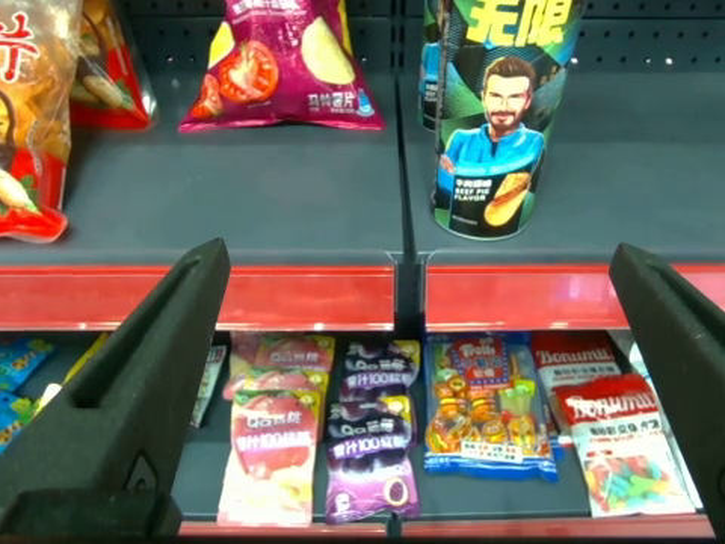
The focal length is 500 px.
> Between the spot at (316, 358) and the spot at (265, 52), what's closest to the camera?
the spot at (265, 52)
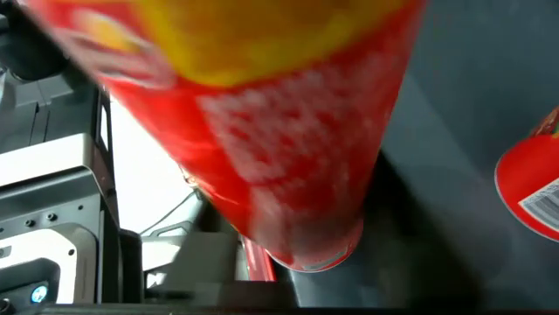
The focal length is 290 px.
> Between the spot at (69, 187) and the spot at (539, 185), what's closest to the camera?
the spot at (539, 185)
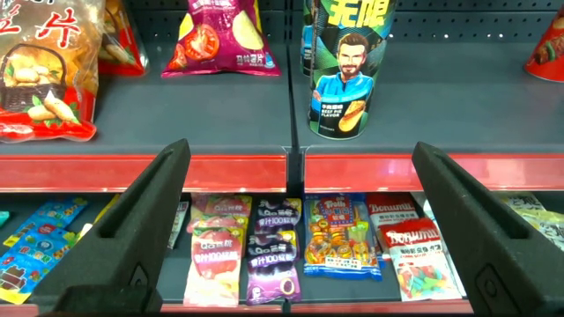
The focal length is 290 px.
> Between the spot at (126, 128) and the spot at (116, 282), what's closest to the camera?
the spot at (116, 282)
